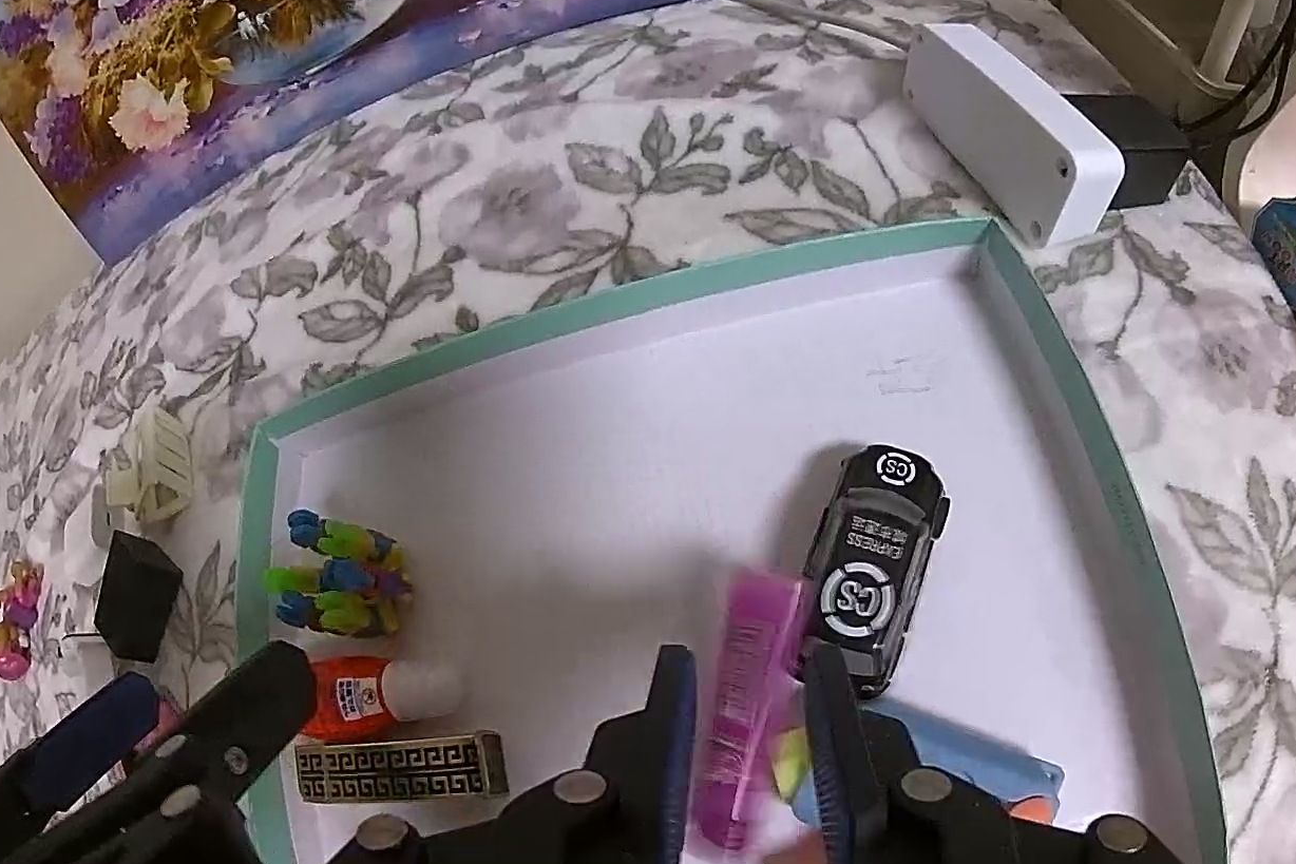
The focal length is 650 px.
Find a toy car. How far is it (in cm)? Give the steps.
Location: (879, 559)
Edges: (809, 548), (921, 586)
Span in pixels = √((921 − 809)² + (586 − 548)²) = 118 px
True span ≈ 3.1 cm
Distance = focal length × true span ÷ span in pixels = 650 × 3.1 ÷ 118 = 17.1 cm
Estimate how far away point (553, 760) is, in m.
0.179
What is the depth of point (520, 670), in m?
0.190
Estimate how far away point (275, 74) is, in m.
0.276
